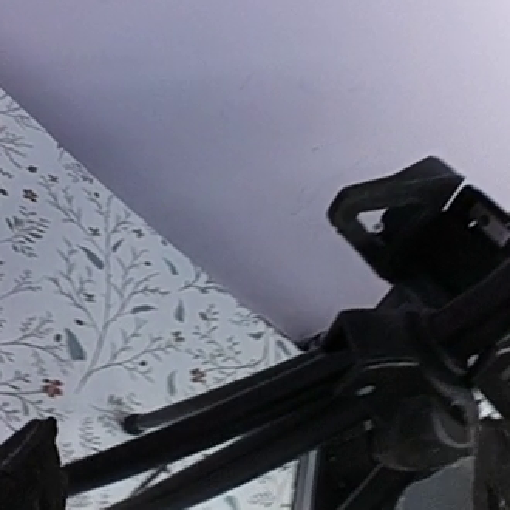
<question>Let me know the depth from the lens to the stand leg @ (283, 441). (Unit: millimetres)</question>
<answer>158 millimetres</answer>
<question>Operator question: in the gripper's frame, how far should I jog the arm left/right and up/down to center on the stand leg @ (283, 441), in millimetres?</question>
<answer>5 millimetres to the right, 56 millimetres down</answer>
